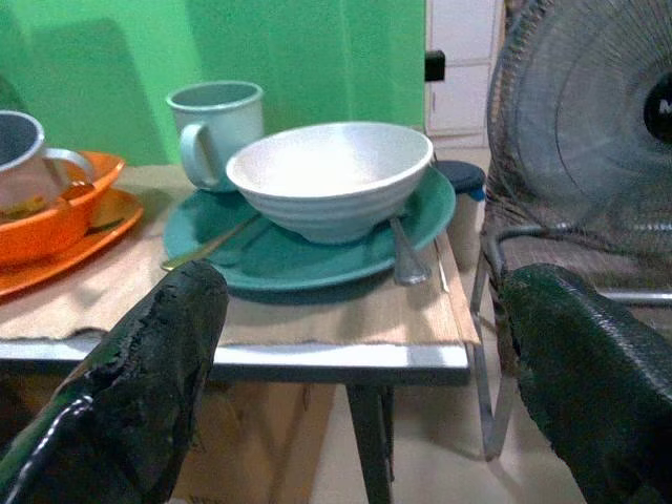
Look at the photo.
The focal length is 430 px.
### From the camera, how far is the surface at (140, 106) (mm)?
508 millimeters

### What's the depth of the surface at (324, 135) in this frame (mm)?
372 millimeters

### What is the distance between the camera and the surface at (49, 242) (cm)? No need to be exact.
33 centimeters

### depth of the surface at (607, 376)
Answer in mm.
64 millimeters

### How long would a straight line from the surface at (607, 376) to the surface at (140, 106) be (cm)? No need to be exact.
56 centimeters

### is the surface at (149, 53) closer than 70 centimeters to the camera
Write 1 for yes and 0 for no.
1

